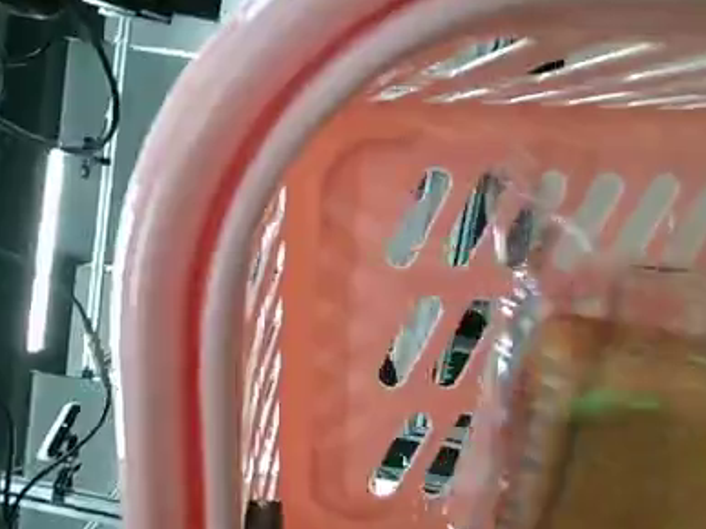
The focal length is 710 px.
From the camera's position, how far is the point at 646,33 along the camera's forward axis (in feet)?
0.287

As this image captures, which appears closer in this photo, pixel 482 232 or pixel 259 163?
pixel 259 163

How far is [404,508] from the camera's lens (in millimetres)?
248

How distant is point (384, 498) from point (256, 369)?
0.237 ft

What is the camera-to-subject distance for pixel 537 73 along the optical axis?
0.594ft

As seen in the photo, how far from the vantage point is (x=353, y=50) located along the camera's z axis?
0.076m

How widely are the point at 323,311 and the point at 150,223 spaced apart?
16.4 centimetres

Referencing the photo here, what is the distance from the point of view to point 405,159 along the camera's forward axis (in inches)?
9.22

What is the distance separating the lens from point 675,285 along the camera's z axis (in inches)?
9.43

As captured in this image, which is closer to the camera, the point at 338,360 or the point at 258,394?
the point at 258,394

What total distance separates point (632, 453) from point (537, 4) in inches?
7.11

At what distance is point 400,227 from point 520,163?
43 mm

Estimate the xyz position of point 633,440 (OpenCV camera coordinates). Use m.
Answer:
(0.085, 0.054, 0.222)

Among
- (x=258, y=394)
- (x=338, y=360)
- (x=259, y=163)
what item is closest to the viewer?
(x=259, y=163)

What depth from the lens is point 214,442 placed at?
0.082m

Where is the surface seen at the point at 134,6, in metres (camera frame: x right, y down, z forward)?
(-0.159, -0.188, 0.503)

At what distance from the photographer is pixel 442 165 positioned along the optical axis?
235mm

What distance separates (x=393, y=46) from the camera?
0.250 ft

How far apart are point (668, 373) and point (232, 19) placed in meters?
0.196

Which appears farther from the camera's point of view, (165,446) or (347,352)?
(347,352)

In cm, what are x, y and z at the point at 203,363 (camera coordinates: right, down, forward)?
(-1.7, 1.1, 8.0)

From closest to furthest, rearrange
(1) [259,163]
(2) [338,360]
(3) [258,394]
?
(1) [259,163] < (3) [258,394] < (2) [338,360]

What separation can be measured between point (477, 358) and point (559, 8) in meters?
0.177
